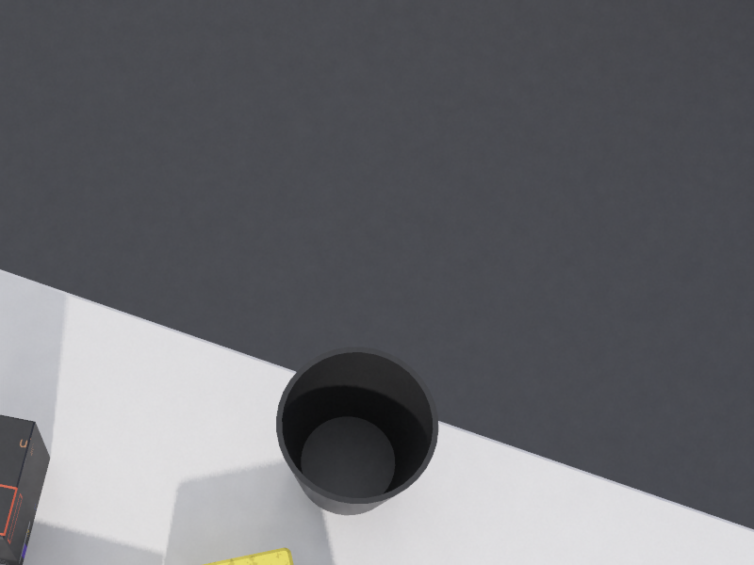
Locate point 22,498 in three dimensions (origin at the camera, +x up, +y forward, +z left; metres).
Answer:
(-0.110, 0.836, 0.180)

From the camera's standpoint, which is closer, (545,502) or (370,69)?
(545,502)

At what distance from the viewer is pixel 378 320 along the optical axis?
1681mm

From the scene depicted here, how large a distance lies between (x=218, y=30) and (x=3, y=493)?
104.0cm

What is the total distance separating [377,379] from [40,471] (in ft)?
0.607

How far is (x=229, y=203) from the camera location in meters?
1.714

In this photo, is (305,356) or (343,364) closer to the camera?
(343,364)

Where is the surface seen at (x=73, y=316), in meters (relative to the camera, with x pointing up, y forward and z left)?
(-0.019, 0.928, 0.170)

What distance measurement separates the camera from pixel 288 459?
82.7cm

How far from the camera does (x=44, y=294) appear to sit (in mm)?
932

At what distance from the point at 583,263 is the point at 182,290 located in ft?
1.368

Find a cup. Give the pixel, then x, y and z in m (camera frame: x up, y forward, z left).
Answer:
[356,428], at (-0.081, 0.914, 0.011)

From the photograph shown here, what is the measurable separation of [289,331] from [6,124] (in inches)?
14.68

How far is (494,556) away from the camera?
0.899 meters

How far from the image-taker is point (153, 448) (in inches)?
35.63

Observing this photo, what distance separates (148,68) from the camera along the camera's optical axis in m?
1.762

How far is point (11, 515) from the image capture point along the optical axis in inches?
32.16

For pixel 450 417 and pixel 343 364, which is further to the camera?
pixel 450 417
